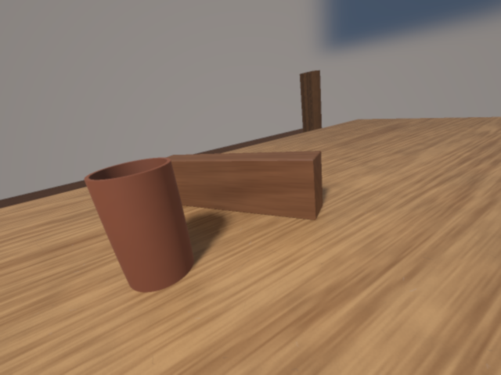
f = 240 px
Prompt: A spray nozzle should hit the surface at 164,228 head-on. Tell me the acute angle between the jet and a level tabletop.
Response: roughly 1°

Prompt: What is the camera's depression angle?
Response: roughly 20°

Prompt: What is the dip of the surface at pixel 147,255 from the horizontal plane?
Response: roughly 88°

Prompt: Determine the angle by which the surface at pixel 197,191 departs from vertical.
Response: roughly 0°

